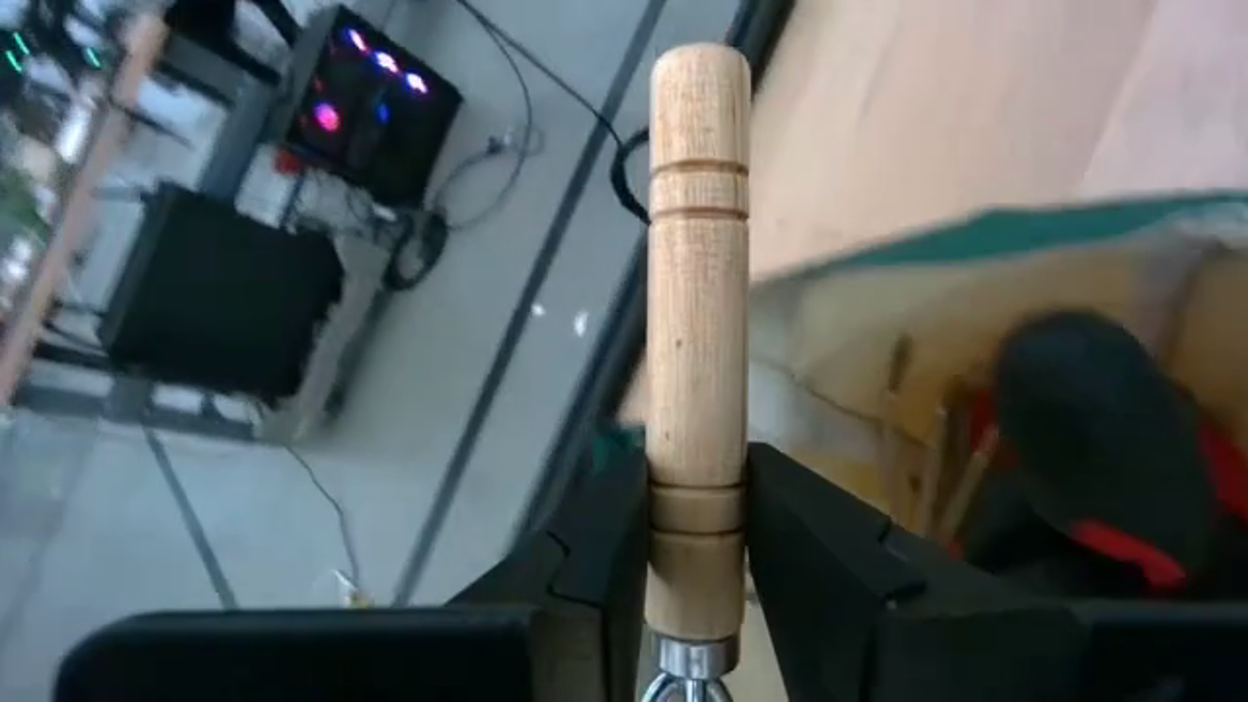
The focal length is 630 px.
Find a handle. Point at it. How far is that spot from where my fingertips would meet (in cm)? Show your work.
Where the fingertips would meet: at (687, 467), depth ≈ 11.0 cm
Handle: at (699, 312), depth ≈ 9.5 cm
Forward = object depth − fingertip depth = 9.5 − 11.0 = -1.5 cm
Right of the fingertips ≈ 0.0 cm
Down from the fingertips ≈ -2.6 cm
Total distance = √(forward² + right² + down²) = √((-1.5)² + 0.0² + (-2.6)²) = 3.0 cm
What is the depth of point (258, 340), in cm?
201.8
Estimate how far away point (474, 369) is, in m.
1.808
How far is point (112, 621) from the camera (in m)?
2.872
